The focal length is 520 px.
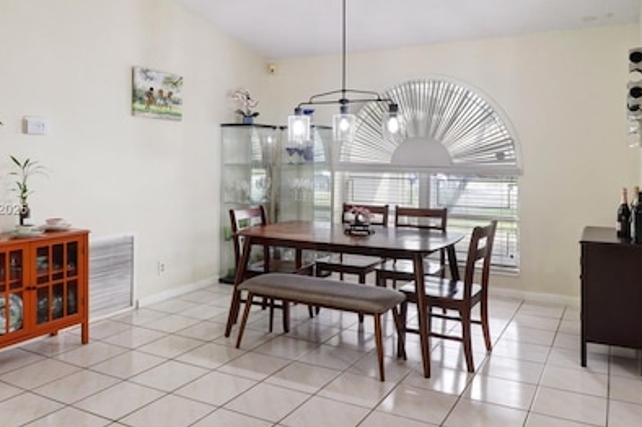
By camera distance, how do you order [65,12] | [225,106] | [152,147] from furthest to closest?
1. [225,106]
2. [152,147]
3. [65,12]

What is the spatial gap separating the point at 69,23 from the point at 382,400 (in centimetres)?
348

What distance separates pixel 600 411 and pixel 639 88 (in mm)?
1904

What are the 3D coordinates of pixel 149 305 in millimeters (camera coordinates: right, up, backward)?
(-1551, -833, -4776)

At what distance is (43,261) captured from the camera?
3.53m

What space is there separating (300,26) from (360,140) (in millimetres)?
1400

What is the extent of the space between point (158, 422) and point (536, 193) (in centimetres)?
385

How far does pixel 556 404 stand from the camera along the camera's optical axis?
108 inches

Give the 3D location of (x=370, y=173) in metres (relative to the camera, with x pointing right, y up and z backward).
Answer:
(0.56, 0.45, -5.82)

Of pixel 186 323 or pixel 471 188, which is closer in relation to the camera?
pixel 186 323

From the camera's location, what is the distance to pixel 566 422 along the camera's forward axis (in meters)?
2.56

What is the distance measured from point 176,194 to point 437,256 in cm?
275

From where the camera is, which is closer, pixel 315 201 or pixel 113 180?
pixel 113 180

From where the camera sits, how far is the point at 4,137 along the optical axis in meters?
3.58

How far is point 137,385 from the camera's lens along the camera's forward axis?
3.05m

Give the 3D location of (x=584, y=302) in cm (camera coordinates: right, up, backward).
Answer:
(166, -56, -321)

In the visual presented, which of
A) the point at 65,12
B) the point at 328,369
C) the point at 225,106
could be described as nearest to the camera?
the point at 328,369

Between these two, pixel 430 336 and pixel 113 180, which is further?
pixel 113 180

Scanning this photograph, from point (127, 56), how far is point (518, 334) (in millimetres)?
3911

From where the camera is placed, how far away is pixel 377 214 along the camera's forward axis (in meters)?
4.60

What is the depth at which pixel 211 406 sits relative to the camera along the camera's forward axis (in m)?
2.77

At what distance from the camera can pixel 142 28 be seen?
15.0ft

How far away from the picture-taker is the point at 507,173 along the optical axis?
199 inches
